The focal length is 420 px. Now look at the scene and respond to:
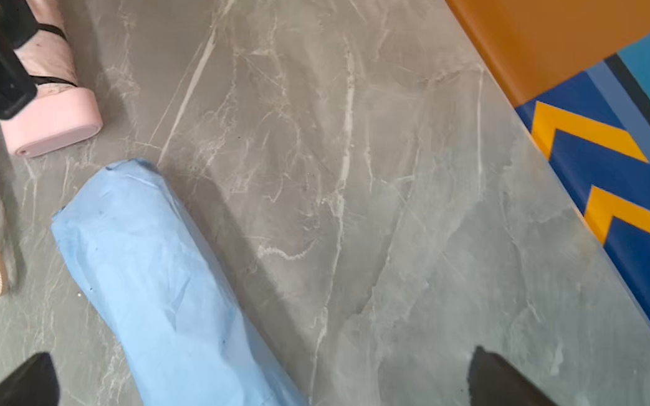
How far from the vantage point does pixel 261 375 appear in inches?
8.92

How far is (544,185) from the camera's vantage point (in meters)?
0.405

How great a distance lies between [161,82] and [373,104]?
0.567 ft

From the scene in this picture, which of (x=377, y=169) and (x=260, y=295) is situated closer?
(x=260, y=295)

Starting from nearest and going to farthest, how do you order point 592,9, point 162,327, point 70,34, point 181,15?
point 162,327 < point 70,34 < point 181,15 < point 592,9

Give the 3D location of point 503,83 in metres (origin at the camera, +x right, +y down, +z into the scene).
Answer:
(0.175, -0.114, 0.438)

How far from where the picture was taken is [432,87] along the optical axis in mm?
384

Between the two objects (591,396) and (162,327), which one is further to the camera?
(591,396)

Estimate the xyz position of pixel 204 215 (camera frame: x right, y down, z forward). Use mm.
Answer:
(-82, 8, 276)

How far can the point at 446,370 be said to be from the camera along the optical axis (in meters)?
0.322

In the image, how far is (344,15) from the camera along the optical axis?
14.35 inches

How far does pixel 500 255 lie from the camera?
1.199 ft

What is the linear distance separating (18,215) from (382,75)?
29.0cm

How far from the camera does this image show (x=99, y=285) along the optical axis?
0.691 feet

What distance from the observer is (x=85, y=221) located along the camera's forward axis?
0.681 feet

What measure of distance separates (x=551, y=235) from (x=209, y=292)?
30.2cm

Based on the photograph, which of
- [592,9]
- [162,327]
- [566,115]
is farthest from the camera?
[566,115]

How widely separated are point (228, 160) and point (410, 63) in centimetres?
19.3

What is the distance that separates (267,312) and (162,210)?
98 mm

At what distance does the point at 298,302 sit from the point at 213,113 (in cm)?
13.7

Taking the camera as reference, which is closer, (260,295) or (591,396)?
(260,295)

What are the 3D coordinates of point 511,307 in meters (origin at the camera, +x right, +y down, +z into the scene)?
(0.138, 0.071, 0.357)

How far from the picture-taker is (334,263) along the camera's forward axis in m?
0.306
